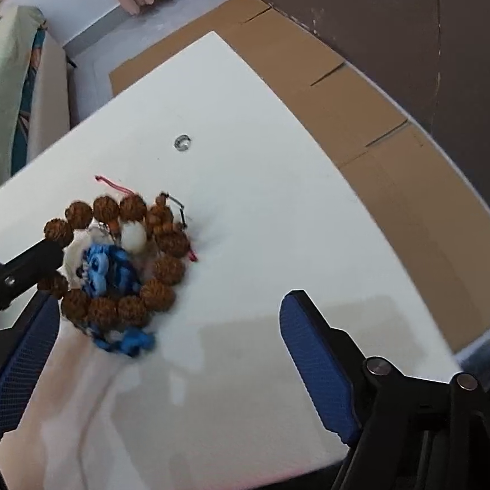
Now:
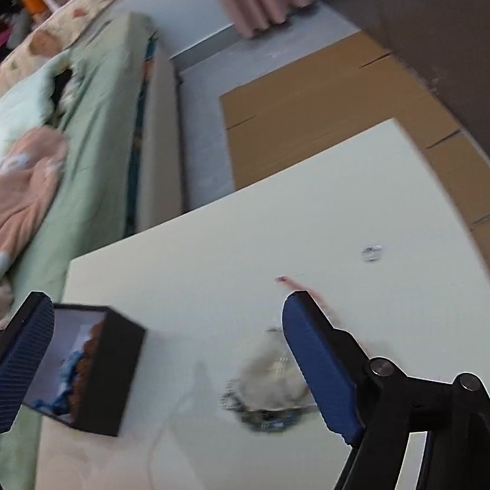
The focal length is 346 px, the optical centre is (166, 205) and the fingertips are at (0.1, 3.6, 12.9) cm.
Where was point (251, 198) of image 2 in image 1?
[91, 126]
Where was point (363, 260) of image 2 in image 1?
[178, 149]
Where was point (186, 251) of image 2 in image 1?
[36, 189]
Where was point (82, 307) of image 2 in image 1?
out of view
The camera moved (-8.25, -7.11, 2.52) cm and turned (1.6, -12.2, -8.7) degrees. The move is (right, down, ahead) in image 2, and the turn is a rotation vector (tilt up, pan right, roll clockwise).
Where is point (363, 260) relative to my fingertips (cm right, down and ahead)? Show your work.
Same point in image 1: (178, 149)
Lens distortion: too large to triangulate
Depth by eye ≈ 23.5 cm
Right of the camera ≈ 15.3 cm
Down from the camera ≈ 4.3 cm
Offset = (right, down, depth) - fingertips = (15.3, 4.3, 23.5) - (0.1, 3.6, 12.9) = (15.2, 0.7, 10.6) cm
If I closed now, would that point be between the fingertips? no
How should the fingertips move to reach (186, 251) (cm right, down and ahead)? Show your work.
Same point in image 1: (36, 189)
Lens distortion: too large to triangulate
Depth by eye ≈ 35.6 cm
Right of the camera = (x - centre x) × depth / focal length = (186 - 166) × 35.6 / 346 = 2.1 cm
Down from the camera = (y - centre y) × depth / focal length = (251 - 205) × 35.6 / 346 = 4.7 cm
Offset = (right, down, depth) - fingertips = (2.1, 4.7, 35.6) - (0.1, 3.6, 12.9) = (2.0, 1.1, 22.7) cm
If I closed now, would that point be between the fingertips? no
